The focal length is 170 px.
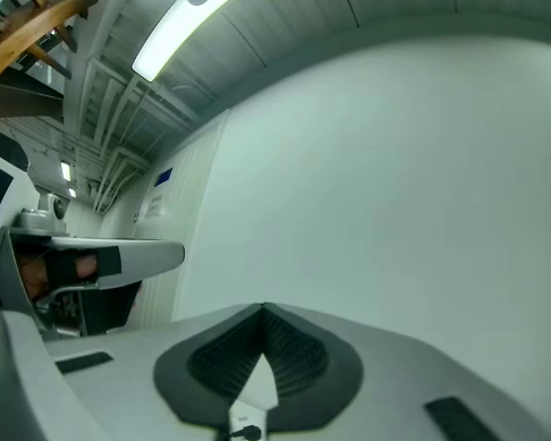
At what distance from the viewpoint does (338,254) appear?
36.0 centimetres

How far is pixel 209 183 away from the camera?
707mm

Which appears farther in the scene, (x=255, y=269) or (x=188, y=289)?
(x=188, y=289)

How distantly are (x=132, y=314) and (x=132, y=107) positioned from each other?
1541mm

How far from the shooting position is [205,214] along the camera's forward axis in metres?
0.641

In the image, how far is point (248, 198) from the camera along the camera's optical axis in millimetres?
550

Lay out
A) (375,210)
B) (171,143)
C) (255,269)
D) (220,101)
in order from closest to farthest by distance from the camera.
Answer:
(375,210) → (255,269) → (220,101) → (171,143)

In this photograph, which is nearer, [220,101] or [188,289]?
[188,289]

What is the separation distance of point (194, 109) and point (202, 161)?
0.740 m

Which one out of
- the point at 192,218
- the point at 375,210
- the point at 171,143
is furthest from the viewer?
the point at 171,143

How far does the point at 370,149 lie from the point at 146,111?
1567mm

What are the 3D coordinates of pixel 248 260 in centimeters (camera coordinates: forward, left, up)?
(46.8, 7.4, -11.2)

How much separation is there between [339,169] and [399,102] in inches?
11.67

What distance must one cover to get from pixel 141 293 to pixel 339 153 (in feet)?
3.562

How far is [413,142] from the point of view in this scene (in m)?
0.343

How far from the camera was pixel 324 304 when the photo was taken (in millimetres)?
336

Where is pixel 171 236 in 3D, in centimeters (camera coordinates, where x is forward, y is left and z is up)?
(71.8, 48.3, -7.5)

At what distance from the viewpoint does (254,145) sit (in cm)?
63.8

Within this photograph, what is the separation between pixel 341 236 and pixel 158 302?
0.776 metres

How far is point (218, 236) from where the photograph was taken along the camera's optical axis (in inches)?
22.14

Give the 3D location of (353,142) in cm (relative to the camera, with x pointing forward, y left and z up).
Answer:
(42.8, -21.5, 21.4)

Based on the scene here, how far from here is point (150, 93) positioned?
2.751 feet
